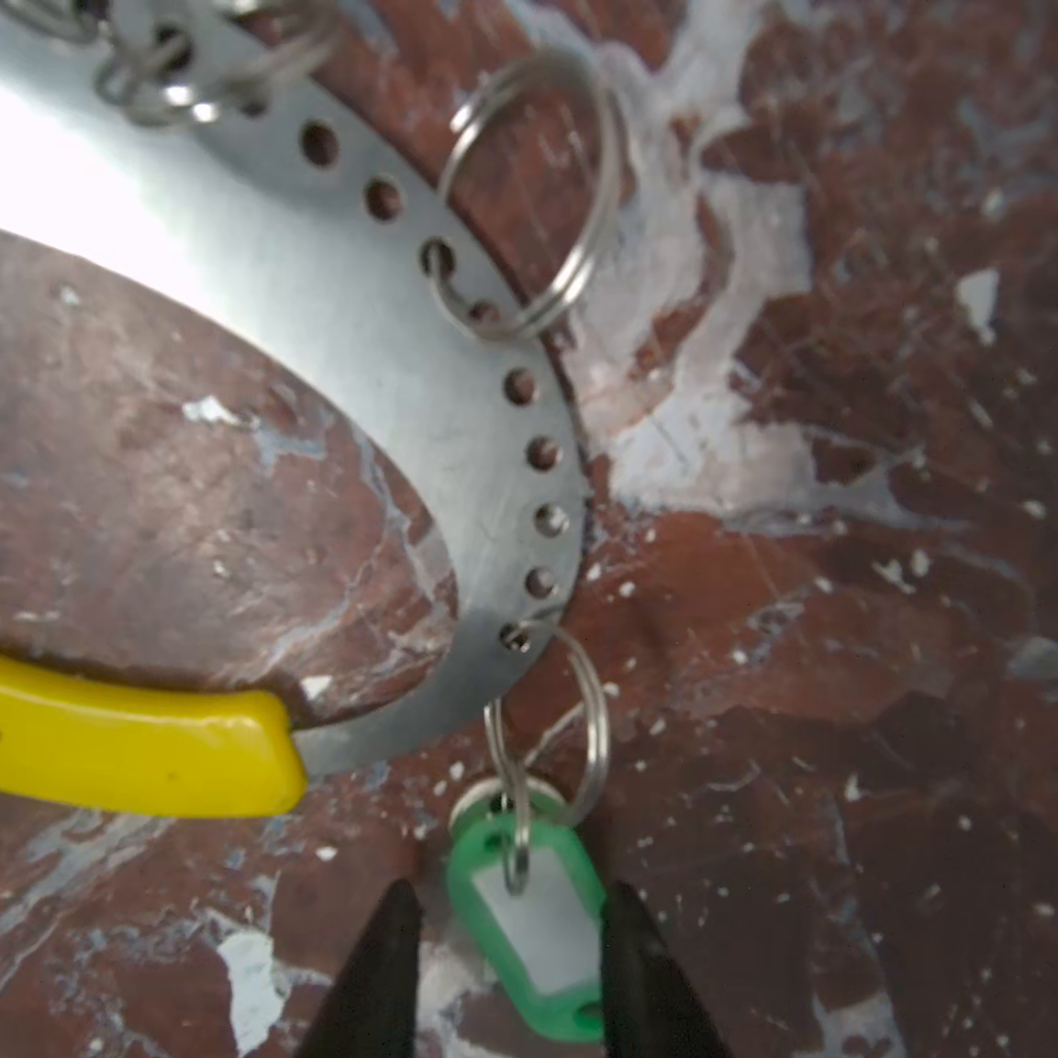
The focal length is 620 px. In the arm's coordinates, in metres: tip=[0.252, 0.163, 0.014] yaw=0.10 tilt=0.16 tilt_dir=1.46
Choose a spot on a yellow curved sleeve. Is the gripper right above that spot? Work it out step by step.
Yellow curved sleeve: pixel (32, 731)
Where the gripper would land: (495, 909)
Gap right in the image ≈ -0.064 m
Gap up in the image ≈ 0.029 m
Image right, in the arm's axes = (cos(yaw), sin(yaw)) = (cos(0.10), sin(0.10)) = (0.995, 0.100)
Image up, in the arm's axes = (-sin(yaw), cos(yaw)) = (-0.100, 0.995)
Move = gap right · image right + gap up · image up = -0.064 · (0.995, 0.100) + 0.029 · (-0.100, 0.995) = (-0.067, 0.022) m
Goal = tip + move = (0.252, 0.163) + (-0.067, 0.022) = (0.185, 0.185) m
Length of the move = √((-0.067)² + 0.022²) = 0.071 m
Lined up (within 0.02 m)? 0.071 ≥ 0.02, so no
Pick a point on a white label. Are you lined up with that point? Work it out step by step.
White label: pixel (546, 923)
Where the gripper would land: (495, 909)
Gap right in the image ≈ 0.007 m
Gap up in the image ≈ -0.002 m
Image right, in the arm's axes = (cos(yaw), sin(yaw)) = (cos(0.10), sin(0.10)) = (0.995, 0.100)
Image up, in the arm's axes = (-sin(yaw), cos(yaw)) = (-0.100, 0.995)
Move = gap right · image right + gap up · image up = 0.007 · (0.995, 0.100) + (-0.002) · (-0.100, 0.995) = (0.007, -0.001) m
Goal = tip + move = (0.252, 0.163) + (0.007, -0.001) = (0.259, 0.162) m
Length of the move = √(0.007² + (-0.001)²) = 0.007 m
Lined up (within 0.02 m)? 0.007 < 0.02, so yes
